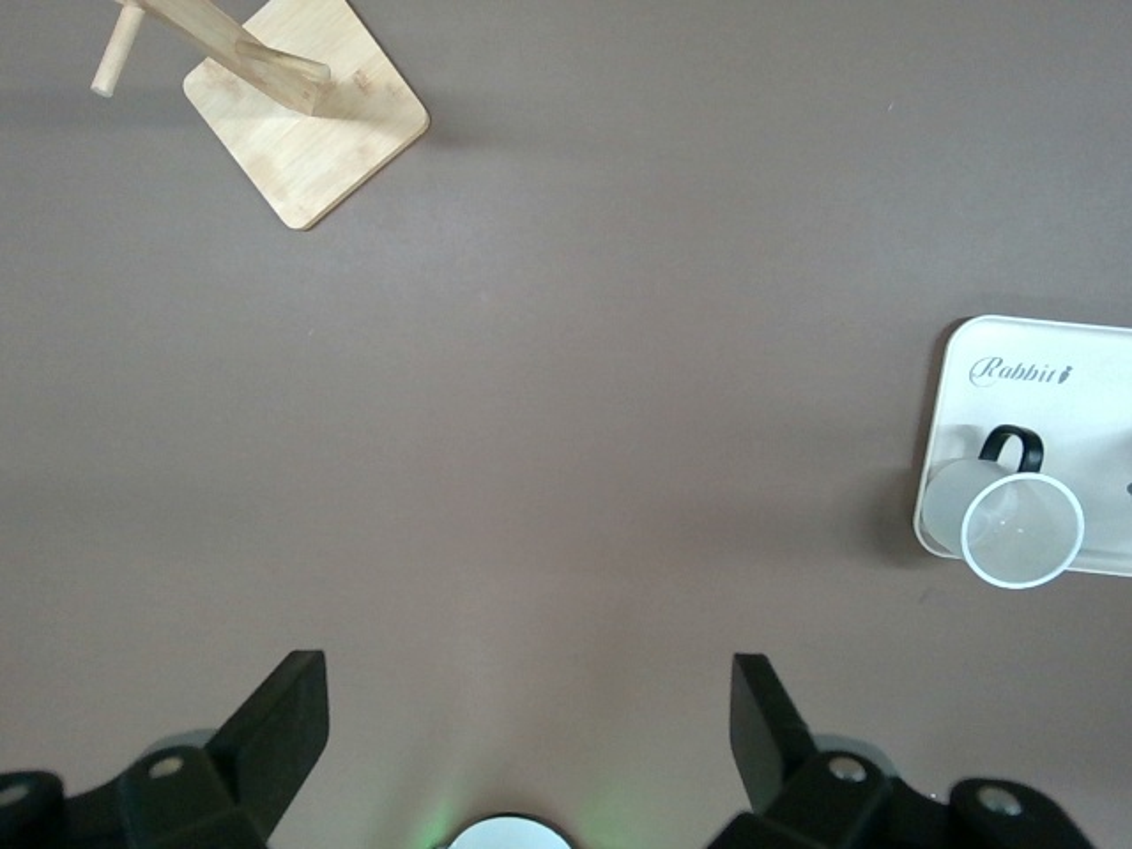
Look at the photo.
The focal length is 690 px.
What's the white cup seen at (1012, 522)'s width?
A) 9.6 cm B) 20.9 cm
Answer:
A) 9.6 cm
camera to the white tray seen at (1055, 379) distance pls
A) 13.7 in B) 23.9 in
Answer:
B) 23.9 in
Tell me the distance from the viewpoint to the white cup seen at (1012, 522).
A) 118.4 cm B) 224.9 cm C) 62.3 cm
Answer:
C) 62.3 cm
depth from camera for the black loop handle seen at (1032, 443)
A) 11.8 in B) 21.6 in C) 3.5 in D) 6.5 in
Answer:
B) 21.6 in
